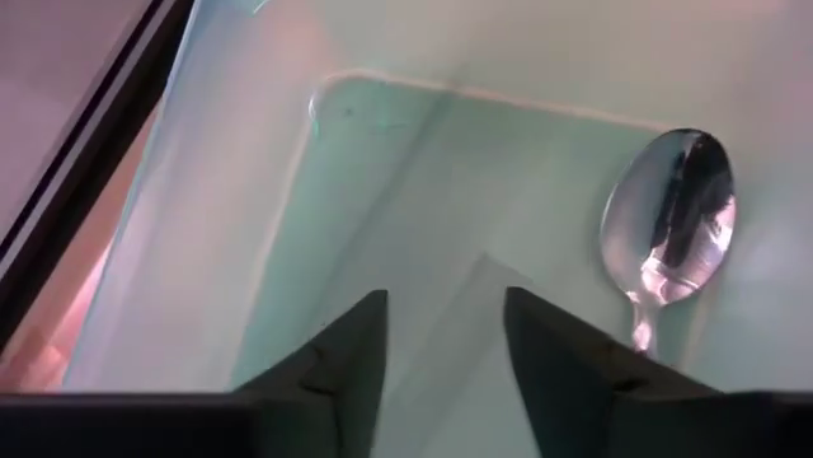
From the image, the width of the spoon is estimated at 5.5 centimetres.
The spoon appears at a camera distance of 13.6 centimetres.
